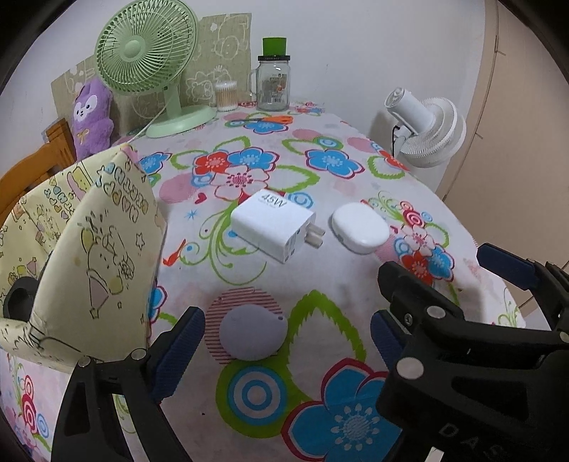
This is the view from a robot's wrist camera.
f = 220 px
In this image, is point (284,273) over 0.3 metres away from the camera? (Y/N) N
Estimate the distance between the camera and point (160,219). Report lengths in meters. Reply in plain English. Point (160,219) sits 0.179 metres from the camera.
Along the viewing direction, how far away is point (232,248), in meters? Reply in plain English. The depth at point (232,248) is 0.181 metres.
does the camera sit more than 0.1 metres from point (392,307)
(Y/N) N
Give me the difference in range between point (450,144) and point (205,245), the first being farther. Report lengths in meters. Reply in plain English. From the camera, point (450,144) is more distant than point (205,245) by 0.268 metres.
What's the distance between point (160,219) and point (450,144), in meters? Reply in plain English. Point (160,219) and point (450,144) are 0.708 metres apart.
